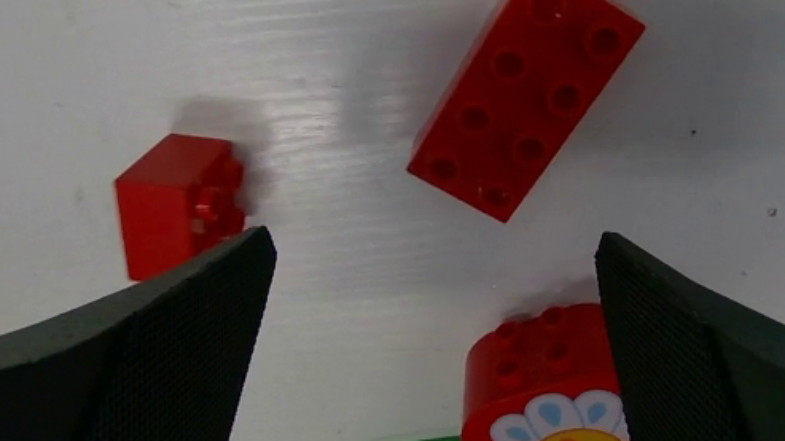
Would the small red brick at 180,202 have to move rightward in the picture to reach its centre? yes
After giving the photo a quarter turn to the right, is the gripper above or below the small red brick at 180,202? below
